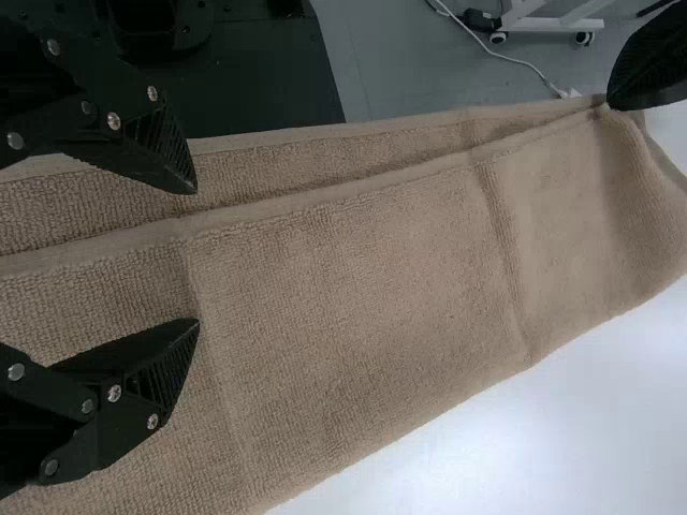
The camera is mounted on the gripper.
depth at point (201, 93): 65.1 centimeters
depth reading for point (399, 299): 24.0 centimeters
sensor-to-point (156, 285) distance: 18.8 centimeters
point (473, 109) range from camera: 27.6 centimeters
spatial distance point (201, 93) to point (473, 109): 51.0 centimeters
